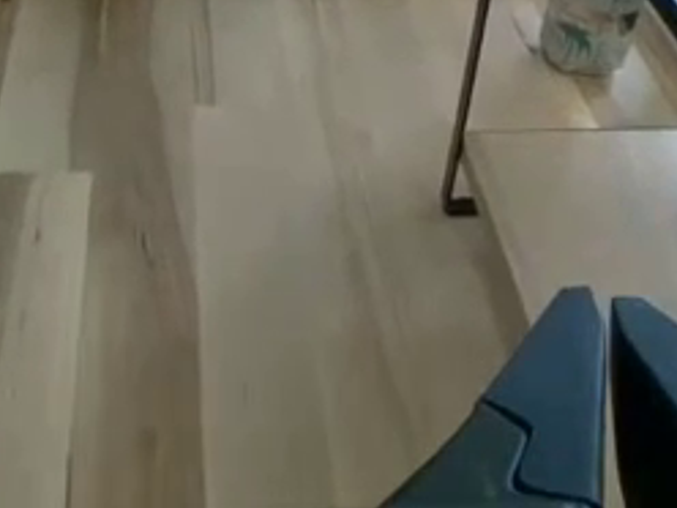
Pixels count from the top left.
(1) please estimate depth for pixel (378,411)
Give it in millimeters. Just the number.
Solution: 359
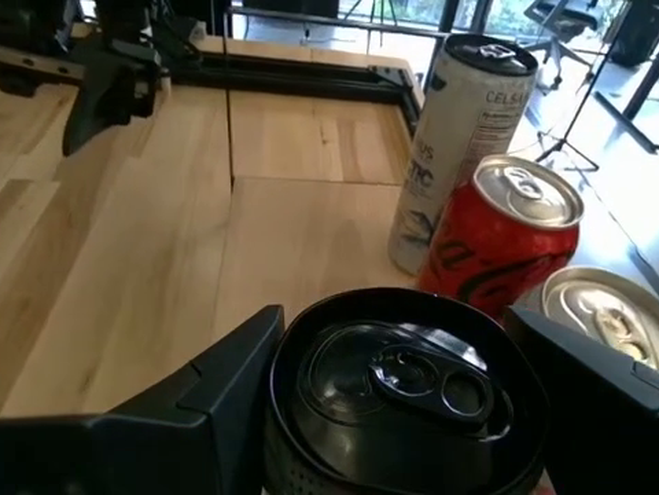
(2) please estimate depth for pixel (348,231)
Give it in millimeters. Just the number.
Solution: 355
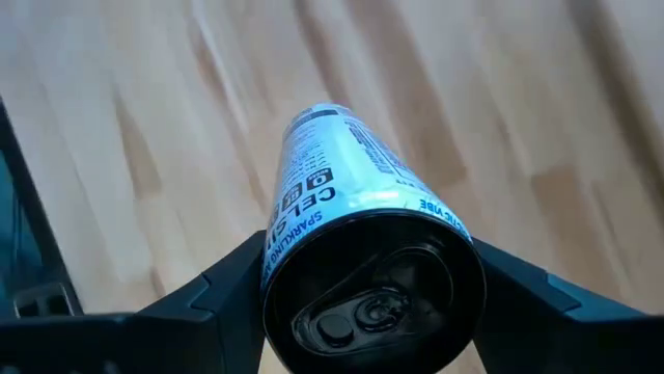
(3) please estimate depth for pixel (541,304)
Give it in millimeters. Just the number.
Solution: 64
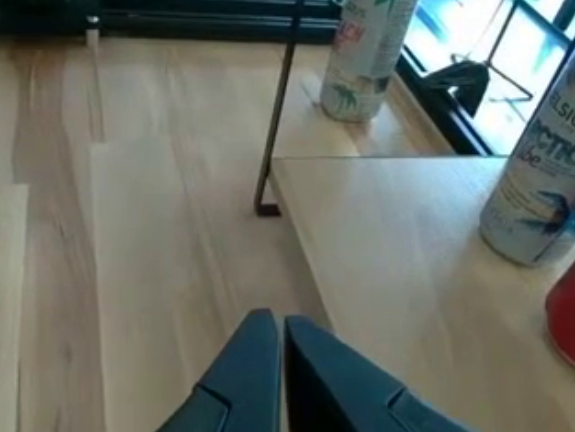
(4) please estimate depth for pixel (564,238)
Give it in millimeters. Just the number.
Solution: 361
